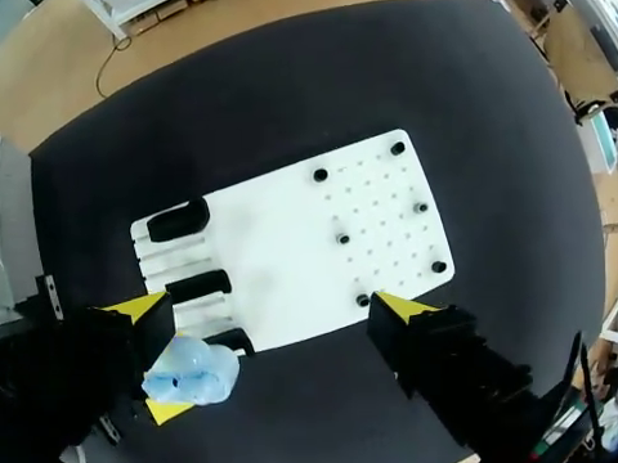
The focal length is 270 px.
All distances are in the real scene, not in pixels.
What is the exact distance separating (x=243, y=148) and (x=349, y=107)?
0.373 ft

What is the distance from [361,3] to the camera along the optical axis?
0.841ft

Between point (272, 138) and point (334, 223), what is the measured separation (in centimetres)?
10.0

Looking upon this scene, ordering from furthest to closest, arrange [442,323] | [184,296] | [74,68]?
[74,68] → [184,296] → [442,323]

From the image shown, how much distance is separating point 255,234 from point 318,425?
0.223m

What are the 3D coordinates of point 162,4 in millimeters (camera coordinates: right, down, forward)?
(-787, -1254, 948)

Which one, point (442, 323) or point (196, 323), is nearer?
point (442, 323)

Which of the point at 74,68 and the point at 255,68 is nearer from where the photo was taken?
the point at 255,68

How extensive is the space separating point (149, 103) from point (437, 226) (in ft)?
1.104

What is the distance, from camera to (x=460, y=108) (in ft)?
0.833

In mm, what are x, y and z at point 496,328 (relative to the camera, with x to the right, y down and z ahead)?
(222, 120, 250)

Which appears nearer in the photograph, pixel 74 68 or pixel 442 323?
pixel 442 323

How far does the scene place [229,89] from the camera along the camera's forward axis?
249mm

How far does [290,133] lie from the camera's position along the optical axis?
9.83 inches

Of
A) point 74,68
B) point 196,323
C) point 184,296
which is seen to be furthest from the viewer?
point 74,68

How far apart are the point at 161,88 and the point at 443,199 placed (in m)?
0.333

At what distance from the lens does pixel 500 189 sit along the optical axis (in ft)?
0.830

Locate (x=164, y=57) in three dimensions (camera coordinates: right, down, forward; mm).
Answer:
(-702, -852, 998)

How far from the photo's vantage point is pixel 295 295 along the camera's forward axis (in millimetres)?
240

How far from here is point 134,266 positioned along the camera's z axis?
0.799 ft

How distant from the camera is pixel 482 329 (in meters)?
0.250

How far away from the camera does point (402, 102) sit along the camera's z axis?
0.252 m

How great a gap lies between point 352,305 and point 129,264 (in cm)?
23.0
